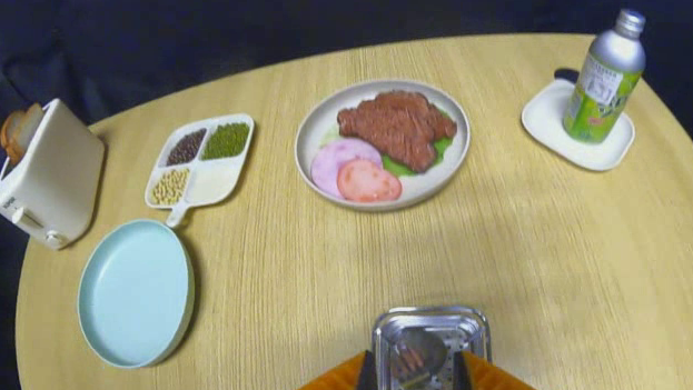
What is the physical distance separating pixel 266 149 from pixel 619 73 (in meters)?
0.443

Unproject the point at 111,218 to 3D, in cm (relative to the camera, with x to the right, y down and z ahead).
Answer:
(-38.0, 3.5, 49.4)

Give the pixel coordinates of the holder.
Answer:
(474, 327)

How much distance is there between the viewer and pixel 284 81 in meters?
0.585

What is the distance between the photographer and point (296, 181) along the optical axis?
1.452ft

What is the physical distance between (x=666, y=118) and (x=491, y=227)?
36.1 centimetres

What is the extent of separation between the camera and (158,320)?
1.199ft

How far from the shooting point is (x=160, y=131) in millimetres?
594

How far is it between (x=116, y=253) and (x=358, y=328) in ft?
1.170

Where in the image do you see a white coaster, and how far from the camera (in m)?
[557,126], 0.406 m

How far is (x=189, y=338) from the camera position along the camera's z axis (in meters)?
0.352

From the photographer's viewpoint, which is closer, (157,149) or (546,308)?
(546,308)

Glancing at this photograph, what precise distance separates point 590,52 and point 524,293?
0.994ft

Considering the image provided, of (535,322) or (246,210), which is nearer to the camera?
(535,322)

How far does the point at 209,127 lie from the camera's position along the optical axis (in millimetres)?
533

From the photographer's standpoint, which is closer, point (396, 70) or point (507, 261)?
point (507, 261)

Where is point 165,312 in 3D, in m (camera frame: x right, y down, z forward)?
(-0.219, 0.150, 0.368)

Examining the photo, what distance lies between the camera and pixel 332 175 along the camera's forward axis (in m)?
0.413

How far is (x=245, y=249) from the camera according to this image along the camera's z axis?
1.316 feet
